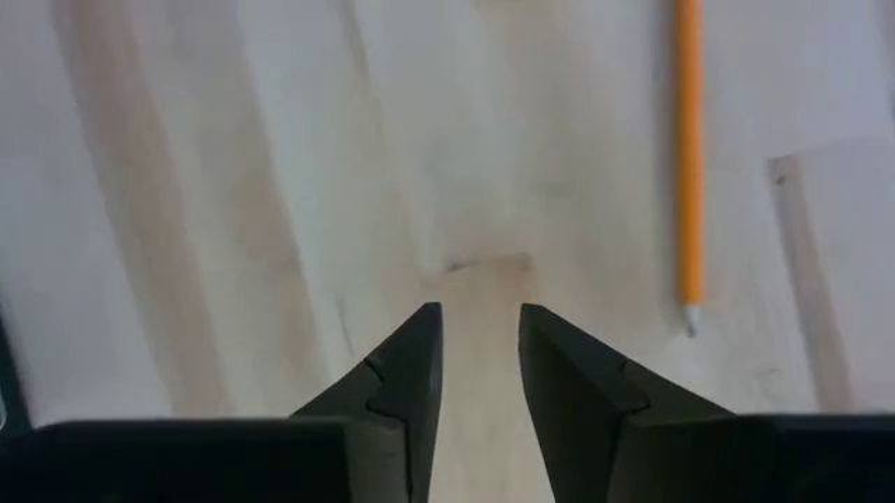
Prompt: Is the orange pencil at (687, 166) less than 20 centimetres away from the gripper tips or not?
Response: yes

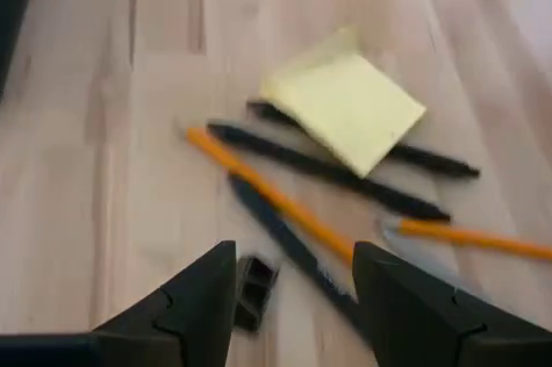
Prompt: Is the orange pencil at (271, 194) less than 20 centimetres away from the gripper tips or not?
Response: yes

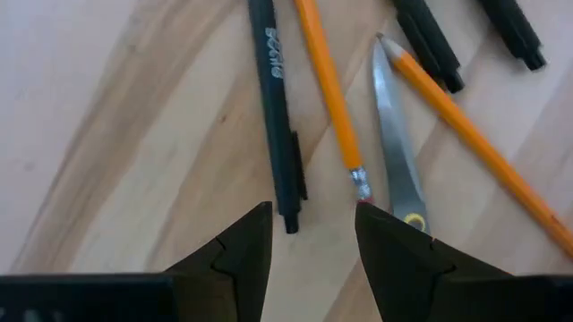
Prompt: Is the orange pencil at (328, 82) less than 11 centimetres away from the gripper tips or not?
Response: yes

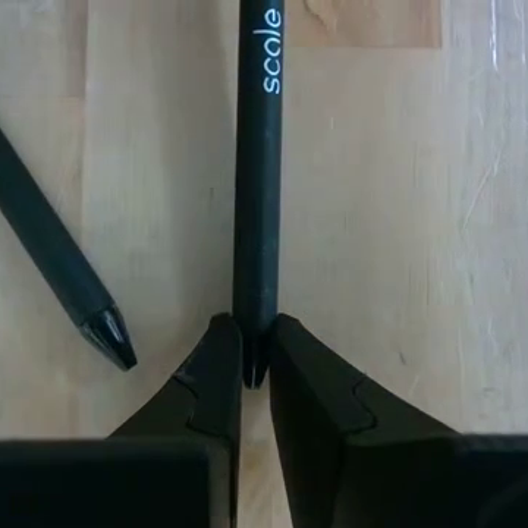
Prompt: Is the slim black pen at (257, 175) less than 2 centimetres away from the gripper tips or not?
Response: no

